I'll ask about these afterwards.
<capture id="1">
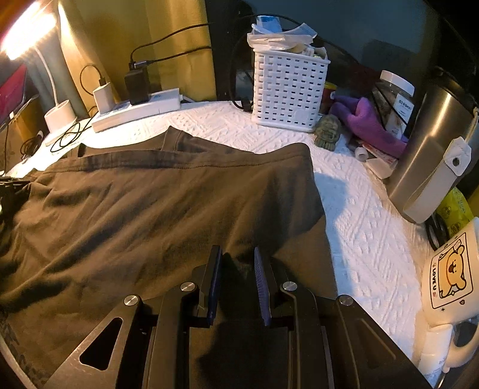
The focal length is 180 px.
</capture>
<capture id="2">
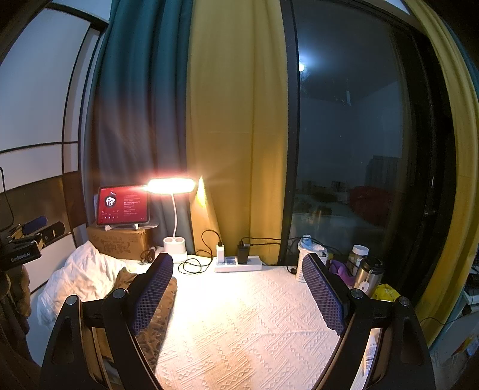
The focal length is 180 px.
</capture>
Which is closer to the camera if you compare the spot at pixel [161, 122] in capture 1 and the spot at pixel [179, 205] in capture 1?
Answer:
spot at pixel [179, 205] in capture 1
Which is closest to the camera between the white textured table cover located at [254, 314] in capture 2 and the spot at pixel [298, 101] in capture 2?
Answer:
white textured table cover located at [254, 314] in capture 2
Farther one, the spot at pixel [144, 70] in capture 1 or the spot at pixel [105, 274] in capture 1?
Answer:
spot at pixel [144, 70] in capture 1
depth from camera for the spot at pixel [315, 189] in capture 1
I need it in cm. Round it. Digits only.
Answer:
15
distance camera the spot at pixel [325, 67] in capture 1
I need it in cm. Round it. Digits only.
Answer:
16
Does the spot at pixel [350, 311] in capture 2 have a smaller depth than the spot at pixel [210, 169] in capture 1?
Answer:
yep
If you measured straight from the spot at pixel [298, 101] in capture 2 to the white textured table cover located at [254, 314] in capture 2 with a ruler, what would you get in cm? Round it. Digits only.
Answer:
71
